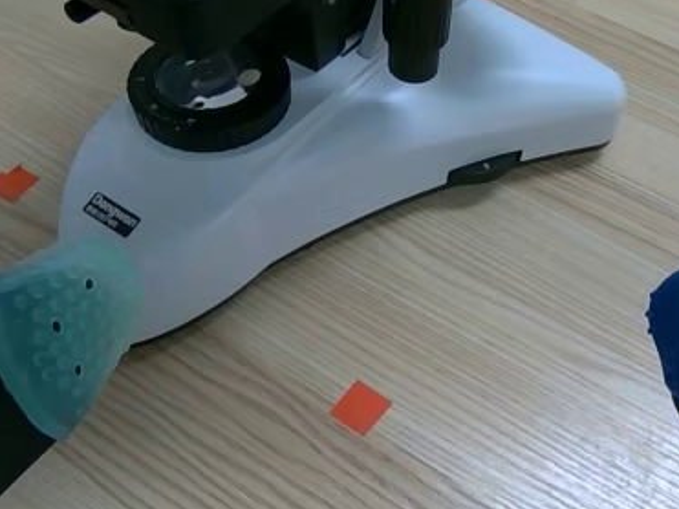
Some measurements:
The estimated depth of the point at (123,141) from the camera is 0.31 m.
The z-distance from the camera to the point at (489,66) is 0.36 m.
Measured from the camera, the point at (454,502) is 0.29 m away.
